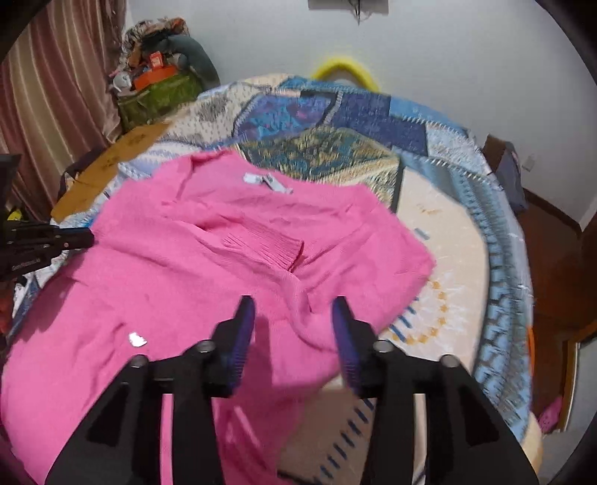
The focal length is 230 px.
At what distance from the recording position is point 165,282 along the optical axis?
0.509 feet

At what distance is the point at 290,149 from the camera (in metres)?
0.265

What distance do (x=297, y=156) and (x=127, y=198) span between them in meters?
0.212

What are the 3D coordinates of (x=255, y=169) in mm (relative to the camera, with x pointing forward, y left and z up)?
(240, 40, 84)

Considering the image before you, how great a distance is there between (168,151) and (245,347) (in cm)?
52.6

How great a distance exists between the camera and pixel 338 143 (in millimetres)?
256

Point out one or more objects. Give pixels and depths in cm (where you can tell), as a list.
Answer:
- brown cardboard sheet (112, 164): 54.1 cm
- curtain (56, 93)
- ribbed cuff (269, 246): 15.5 cm
- patchwork bedspread (328, 149): 25.0 cm
- pink knitted cardigan (187, 280): 15.2 cm

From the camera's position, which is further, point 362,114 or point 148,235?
point 362,114

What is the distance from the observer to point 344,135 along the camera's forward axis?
27.4 centimetres

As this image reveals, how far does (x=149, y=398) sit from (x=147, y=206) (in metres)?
0.202

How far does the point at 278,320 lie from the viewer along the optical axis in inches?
5.55

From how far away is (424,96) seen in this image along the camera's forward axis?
2.956 feet

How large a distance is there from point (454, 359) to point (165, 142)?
0.635 meters

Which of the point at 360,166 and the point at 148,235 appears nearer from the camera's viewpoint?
the point at 148,235

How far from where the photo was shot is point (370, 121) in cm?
40.7

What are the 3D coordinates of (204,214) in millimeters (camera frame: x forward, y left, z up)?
(173, 69, 26)

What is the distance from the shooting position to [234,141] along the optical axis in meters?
0.400

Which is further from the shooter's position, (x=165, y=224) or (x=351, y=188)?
(x=351, y=188)
